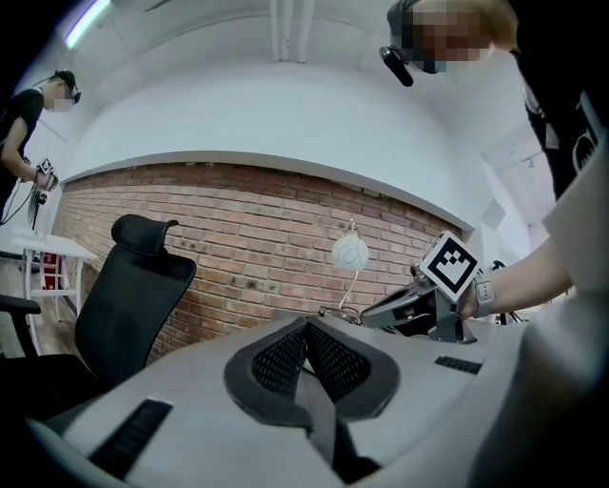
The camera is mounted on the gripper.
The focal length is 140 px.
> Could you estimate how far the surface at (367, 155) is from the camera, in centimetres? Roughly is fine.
66
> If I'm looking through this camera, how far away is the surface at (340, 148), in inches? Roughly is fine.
25
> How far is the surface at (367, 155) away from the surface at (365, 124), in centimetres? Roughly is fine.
28
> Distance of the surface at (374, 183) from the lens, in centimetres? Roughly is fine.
67
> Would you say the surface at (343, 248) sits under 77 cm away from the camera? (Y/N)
Y
